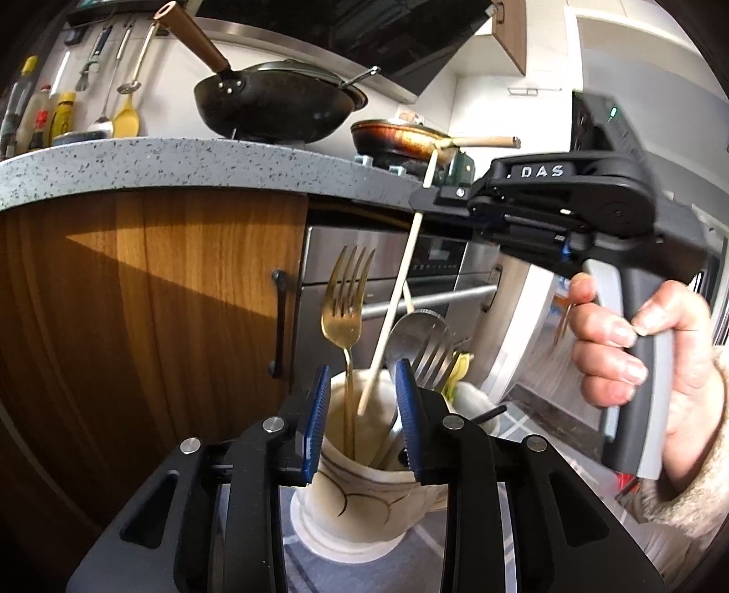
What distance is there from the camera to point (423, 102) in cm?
102.0

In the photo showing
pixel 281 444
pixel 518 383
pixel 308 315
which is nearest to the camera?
pixel 281 444

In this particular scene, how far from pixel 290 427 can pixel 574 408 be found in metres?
1.744

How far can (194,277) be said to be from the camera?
0.825ft

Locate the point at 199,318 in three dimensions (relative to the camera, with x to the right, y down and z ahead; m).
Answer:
(-0.181, 0.018, 0.271)

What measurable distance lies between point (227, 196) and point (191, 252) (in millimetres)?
67

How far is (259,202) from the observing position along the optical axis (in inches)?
10.54

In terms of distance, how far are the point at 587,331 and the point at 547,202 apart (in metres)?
0.069

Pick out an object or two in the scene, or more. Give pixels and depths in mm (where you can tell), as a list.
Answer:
- pale wooden chopstick [396, 300]
- frying pan [401, 136]: 606 mm
- steel fork [433, 353]: 158 mm
- speckled grey worktop [182, 159]: 175 mm
- steel spoon [417, 330]: 161 mm
- black wok [278, 105]: 375 mm

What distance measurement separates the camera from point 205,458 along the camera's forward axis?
65mm

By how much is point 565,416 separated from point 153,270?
1.683 m

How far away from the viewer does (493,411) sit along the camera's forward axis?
0.670 ft

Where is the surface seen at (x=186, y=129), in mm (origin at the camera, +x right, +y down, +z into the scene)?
(-484, -467, 542)

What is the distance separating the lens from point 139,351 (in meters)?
0.230

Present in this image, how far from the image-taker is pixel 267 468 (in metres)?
0.061

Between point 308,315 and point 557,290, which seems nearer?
point 308,315

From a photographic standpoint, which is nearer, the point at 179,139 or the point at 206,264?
the point at 179,139

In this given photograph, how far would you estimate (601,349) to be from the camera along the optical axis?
0.103m
